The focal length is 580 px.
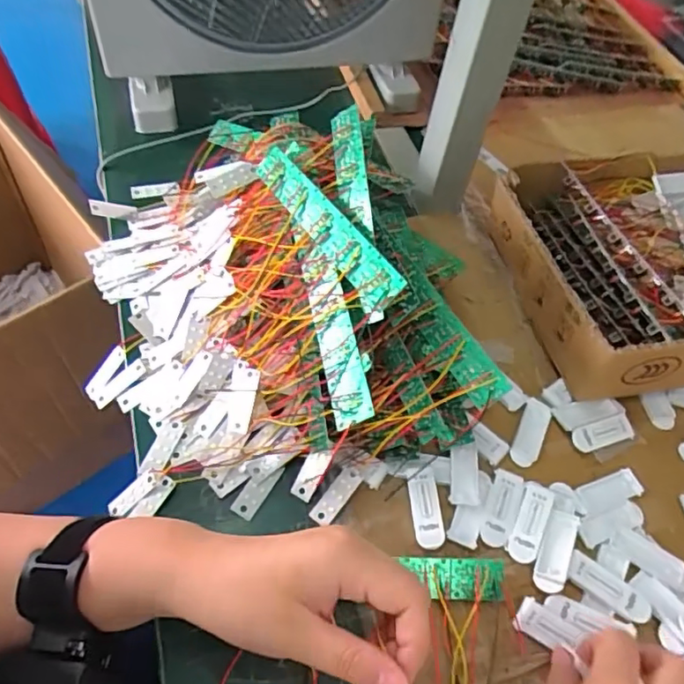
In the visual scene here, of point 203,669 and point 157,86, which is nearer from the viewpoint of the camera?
point 203,669

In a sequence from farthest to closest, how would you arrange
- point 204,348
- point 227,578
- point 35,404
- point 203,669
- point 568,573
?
point 35,404 > point 204,348 > point 568,573 > point 203,669 > point 227,578

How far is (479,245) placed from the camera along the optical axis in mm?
583

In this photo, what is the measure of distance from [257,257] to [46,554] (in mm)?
233

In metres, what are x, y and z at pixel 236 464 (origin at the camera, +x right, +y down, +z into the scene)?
(-0.076, 0.089, 0.420)

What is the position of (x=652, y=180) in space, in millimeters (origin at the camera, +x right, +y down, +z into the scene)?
(303, -158, 564)

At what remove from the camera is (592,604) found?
0.385m

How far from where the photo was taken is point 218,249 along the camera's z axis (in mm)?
467

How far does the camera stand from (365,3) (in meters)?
0.623

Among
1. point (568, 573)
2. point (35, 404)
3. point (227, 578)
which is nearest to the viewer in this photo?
point (227, 578)

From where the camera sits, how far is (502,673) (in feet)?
1.207

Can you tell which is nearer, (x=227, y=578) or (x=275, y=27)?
(x=227, y=578)

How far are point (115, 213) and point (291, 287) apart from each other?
24.9 cm

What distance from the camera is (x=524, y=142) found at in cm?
73.0

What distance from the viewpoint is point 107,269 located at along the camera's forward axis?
0.525 meters

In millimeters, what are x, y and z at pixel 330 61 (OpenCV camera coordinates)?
(-14, -326, 673)

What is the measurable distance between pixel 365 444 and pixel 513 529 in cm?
11.9

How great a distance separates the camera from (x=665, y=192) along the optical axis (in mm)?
566

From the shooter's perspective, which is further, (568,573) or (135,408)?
(135,408)

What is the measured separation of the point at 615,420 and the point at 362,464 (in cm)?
21.2

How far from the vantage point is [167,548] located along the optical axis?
0.998ft

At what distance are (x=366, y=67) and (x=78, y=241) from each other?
88.1cm

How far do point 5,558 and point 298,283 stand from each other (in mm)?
243
